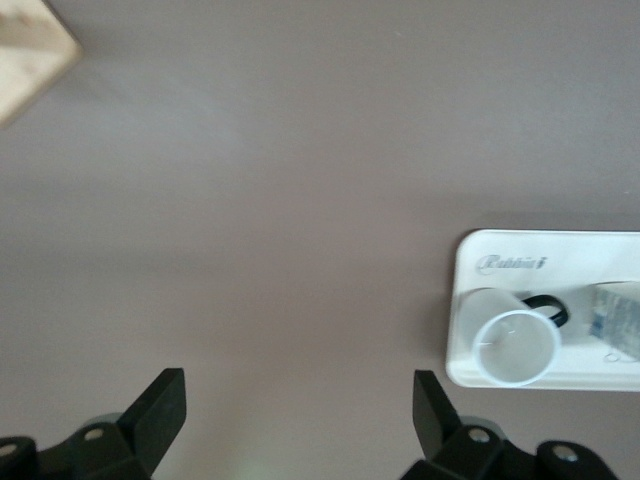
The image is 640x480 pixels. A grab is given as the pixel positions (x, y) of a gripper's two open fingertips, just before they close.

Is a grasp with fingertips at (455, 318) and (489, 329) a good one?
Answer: Yes

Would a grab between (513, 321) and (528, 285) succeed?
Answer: Yes

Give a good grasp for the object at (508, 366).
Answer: [[452, 365], [492, 340]]

